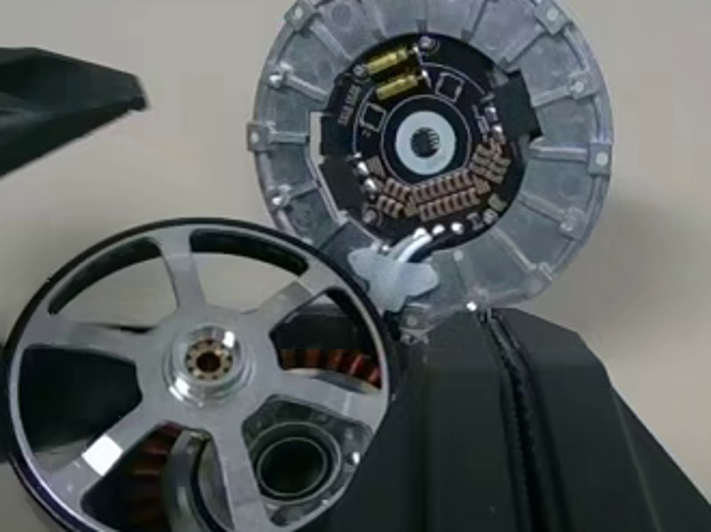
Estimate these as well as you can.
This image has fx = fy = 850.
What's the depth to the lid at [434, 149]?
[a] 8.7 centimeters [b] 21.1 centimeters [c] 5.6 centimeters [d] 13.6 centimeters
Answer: b
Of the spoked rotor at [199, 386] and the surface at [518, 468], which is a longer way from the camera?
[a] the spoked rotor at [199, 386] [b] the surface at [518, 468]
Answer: a
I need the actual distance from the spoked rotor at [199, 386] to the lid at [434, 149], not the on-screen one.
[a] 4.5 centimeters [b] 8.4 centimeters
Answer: b
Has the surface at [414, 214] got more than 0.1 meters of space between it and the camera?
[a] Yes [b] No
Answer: a
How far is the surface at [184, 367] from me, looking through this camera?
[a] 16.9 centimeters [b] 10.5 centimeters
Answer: a
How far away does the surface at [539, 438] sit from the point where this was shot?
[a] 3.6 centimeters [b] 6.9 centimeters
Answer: b
